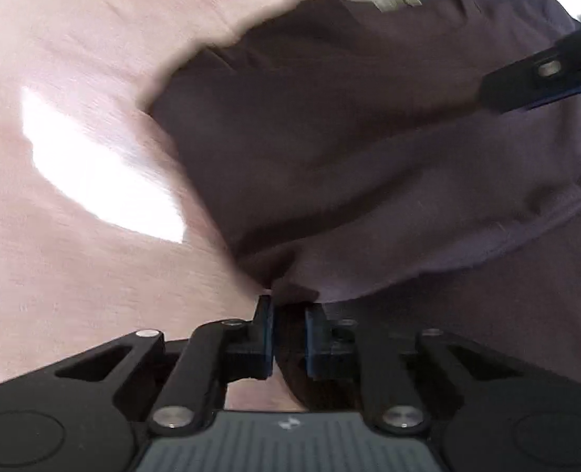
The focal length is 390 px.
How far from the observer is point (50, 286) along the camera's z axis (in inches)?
7.15

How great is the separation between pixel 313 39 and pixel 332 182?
0.141 meters

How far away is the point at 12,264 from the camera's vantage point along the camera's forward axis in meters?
0.188

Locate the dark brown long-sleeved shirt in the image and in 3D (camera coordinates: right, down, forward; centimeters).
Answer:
(401, 148), at (6.2, -4.8, 21.0)

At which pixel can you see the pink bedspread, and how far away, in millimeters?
(33, 111), 261 millimeters

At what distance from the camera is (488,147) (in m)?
0.217

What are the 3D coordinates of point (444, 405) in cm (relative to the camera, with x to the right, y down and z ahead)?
(3.2, 3.5, 7.2)

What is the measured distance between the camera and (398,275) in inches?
7.05

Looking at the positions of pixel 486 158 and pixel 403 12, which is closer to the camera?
pixel 486 158

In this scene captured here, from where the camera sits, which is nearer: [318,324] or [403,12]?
[318,324]

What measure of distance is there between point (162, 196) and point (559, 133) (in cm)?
27.3

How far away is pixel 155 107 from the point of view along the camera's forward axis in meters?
0.244

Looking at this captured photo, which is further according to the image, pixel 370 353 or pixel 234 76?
pixel 234 76

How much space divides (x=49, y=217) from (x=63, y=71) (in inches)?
6.58

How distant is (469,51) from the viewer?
27.1 cm

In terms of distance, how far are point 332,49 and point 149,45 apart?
0.158m

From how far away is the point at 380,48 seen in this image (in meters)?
0.267

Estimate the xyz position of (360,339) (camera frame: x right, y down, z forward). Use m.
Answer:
(0.018, 0.026, 0.097)

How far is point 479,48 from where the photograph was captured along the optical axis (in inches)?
10.78
